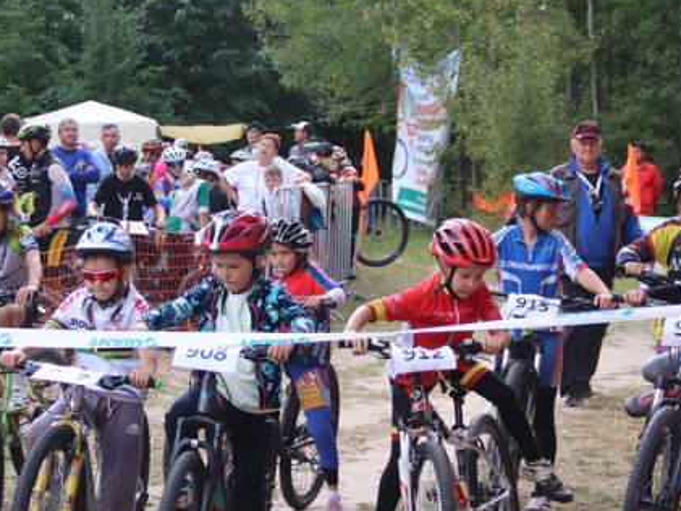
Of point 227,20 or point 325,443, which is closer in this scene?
point 325,443

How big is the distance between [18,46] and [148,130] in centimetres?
1241

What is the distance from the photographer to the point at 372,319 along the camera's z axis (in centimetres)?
714

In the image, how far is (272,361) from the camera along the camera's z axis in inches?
264

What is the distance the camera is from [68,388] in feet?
21.7

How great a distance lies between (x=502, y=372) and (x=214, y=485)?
7.89 feet

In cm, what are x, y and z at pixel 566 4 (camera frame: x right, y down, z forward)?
(458, -510, 3040)

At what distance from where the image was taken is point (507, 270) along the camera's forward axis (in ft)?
29.1

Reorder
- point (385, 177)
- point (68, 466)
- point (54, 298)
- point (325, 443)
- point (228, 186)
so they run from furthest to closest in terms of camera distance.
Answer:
point (385, 177) > point (228, 186) > point (54, 298) > point (325, 443) > point (68, 466)

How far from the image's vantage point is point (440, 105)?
33946 millimetres

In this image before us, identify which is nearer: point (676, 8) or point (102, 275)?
point (102, 275)

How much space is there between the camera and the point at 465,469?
23.0 feet

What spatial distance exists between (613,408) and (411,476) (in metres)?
6.02

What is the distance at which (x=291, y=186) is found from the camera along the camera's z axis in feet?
52.5

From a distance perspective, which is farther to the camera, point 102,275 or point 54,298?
point 54,298

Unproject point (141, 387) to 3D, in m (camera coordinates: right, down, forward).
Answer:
(-0.90, 0.60, 6.58)

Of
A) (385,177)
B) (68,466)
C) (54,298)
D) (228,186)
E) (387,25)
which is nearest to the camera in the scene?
(68,466)

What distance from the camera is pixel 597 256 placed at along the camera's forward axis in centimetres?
1158

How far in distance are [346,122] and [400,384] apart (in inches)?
1389

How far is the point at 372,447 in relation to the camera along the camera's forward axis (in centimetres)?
1094

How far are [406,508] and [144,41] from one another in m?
36.3

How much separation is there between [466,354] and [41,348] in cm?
208

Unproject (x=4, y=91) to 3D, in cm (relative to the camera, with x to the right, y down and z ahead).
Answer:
(-923, -451, 3987)
